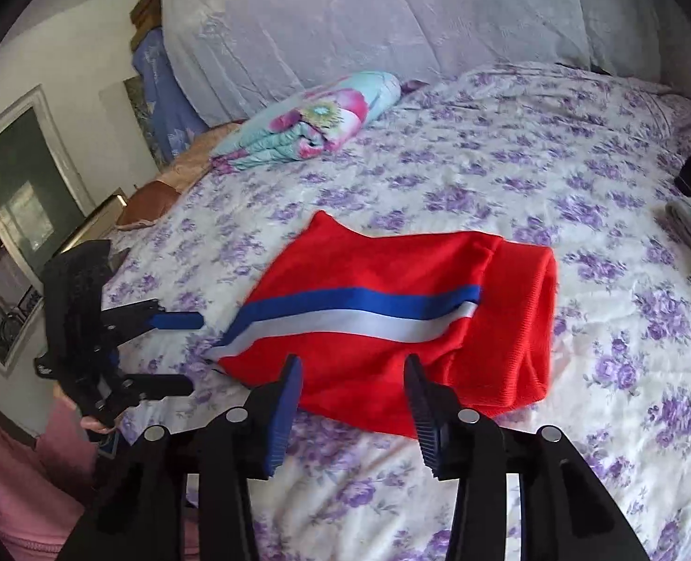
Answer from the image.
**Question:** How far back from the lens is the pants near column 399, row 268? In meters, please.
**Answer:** Somewhere near 0.190 m.

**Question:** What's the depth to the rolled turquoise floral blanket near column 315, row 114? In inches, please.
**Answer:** The camera is 19.9 in from the rolled turquoise floral blanket near column 315, row 114.

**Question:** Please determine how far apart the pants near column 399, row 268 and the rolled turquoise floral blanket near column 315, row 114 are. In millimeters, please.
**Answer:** About 461 mm, straight-line.

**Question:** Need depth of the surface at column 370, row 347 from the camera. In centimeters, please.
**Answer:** Its depth is about 16.4 cm.

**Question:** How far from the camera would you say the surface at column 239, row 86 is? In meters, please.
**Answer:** Roughly 0.876 m from the viewpoint.

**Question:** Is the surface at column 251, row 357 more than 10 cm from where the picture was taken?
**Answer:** yes

